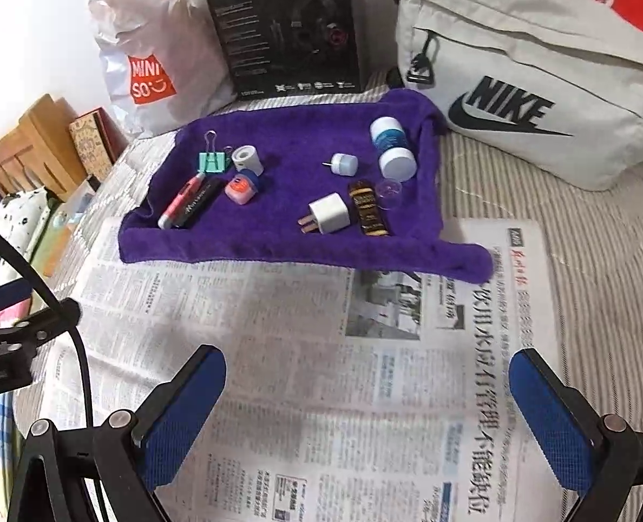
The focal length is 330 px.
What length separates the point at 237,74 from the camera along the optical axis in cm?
46.4

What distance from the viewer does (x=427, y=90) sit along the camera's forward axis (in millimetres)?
342

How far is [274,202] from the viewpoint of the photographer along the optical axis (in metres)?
0.355

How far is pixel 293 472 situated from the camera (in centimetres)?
20.9

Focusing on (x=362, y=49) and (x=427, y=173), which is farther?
(x=362, y=49)

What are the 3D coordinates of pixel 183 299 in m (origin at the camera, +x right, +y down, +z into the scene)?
(-0.141, 0.039, 0.318)

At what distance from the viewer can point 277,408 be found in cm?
23.8

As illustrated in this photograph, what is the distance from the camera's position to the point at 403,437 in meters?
0.206

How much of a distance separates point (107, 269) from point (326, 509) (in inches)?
14.36

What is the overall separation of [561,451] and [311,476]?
0.634ft

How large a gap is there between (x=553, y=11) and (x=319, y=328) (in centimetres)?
40.1

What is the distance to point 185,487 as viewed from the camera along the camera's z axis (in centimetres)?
21.2

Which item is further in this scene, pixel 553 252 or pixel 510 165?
pixel 510 165

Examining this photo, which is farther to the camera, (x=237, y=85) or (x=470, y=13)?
(x=237, y=85)

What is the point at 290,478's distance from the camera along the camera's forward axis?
207mm

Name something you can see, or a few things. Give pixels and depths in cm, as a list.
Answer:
- dark tube (368, 208): 31.2 cm
- purple towel (285, 242): 28.7 cm
- white Nike bag (540, 85): 24.6 cm
- blue-and-white bottle (392, 148): 31.9 cm
- newspaper (307, 372): 25.3 cm
- white charger (329, 212): 29.8 cm

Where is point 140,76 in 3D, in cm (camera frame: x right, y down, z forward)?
(-28.5, -27.1, 39.5)

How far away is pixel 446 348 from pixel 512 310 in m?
0.066
